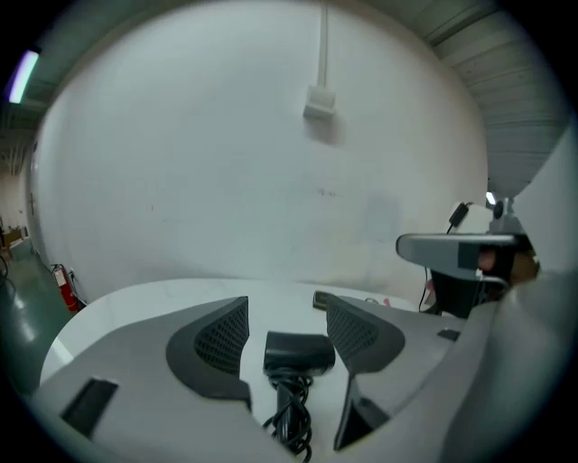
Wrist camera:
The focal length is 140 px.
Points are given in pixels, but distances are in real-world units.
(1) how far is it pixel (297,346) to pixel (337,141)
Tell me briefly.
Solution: The straight-line distance between pixel (297,346) and pixel (337,141) is 20.0 inches.
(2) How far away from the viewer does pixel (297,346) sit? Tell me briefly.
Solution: The camera is separated from pixel (297,346) by 6.9 inches.
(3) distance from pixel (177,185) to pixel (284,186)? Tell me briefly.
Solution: The estimated distance from pixel (284,186) to pixel (177,185) is 13.0 inches.
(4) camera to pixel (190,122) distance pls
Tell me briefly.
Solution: Pixel (190,122) sits 11.5 inches from the camera.
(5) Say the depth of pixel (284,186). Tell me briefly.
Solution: Along the camera's viewing axis, pixel (284,186) is 14.8 inches out.
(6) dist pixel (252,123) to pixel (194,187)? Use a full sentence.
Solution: A string stretched from pixel (252,123) to pixel (194,187) would measure 9.8 inches.
